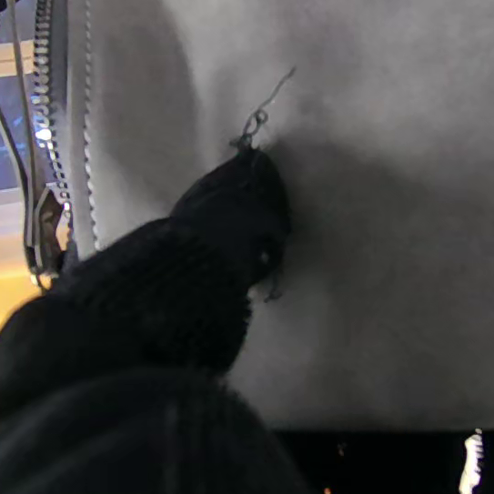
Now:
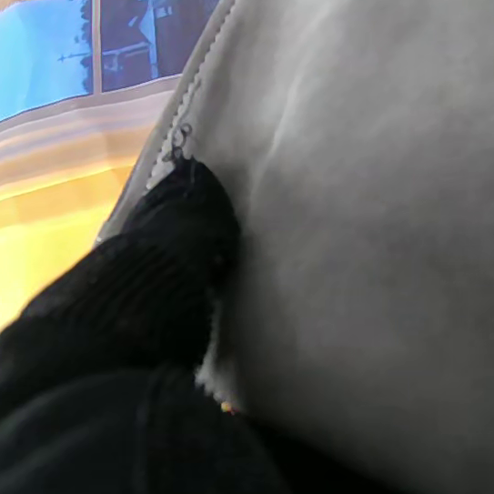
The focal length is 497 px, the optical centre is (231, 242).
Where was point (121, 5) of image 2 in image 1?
[9, 102]
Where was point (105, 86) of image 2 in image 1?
out of view
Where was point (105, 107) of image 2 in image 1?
out of view
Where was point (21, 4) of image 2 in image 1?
out of view
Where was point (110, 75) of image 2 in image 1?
out of view
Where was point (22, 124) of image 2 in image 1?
out of view
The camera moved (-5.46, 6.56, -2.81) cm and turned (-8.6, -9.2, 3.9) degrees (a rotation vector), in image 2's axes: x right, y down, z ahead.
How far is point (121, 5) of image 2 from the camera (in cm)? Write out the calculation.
In image 1: (9, 102)
Lens distortion: small
Without the rotation = (9, 102) rotated by (8.6, 9.2, -3.9) degrees = (79, 41)
Disparity in x = 79 - 121 = -42 px
Pixels from centre = 79 - 231 = -152 px
Depth = (focal length × move right - pixels from centre × move ahead) / disparity = (497 × (-5.46) - (-152) × (-2.81)) / (-42) = (-2713.62 - 427.12) / (-42) = -3140.74 / (-42) = 74.8 cm
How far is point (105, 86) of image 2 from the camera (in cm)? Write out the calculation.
In image 1: out of view, so can't triangulate
Estimated depth ≈ 67.3 cm
